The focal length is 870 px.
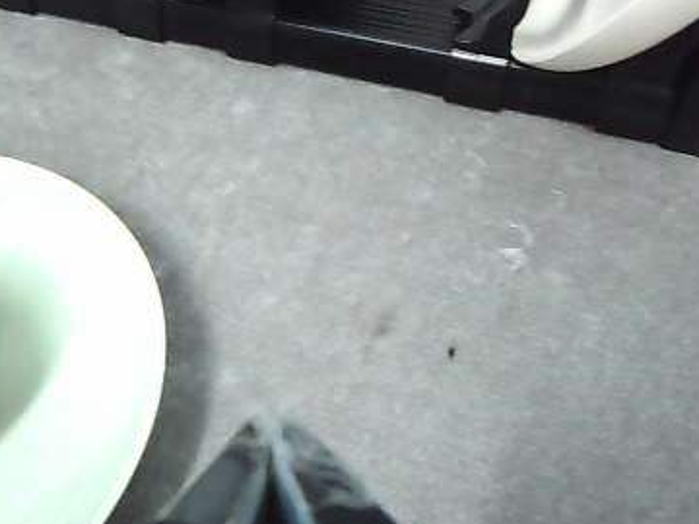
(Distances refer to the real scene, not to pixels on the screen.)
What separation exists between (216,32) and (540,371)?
0.203 m

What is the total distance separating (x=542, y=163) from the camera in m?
0.345

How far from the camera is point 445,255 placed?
31.9 centimetres

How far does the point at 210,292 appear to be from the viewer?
31.0cm

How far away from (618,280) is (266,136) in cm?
14.5

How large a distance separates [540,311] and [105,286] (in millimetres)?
148

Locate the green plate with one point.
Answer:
[53, 391]

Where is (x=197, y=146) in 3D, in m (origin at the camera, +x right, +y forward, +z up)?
(-0.062, 0.353, 0.047)

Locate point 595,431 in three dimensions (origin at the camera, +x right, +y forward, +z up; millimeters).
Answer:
(75, 276, -52)

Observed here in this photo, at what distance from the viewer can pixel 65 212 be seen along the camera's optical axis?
306 millimetres

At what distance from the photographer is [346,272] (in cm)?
31.4

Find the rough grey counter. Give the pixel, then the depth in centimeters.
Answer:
(509,352), 29.4 centimeters

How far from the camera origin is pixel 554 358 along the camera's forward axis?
29.2 cm

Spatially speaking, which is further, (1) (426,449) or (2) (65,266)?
(2) (65,266)

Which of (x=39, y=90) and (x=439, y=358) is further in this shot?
(x=39, y=90)

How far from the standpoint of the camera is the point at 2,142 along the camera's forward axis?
35.6 cm

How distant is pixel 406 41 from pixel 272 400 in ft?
0.531

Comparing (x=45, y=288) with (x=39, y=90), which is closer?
(x=45, y=288)

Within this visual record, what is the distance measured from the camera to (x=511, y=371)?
0.949ft
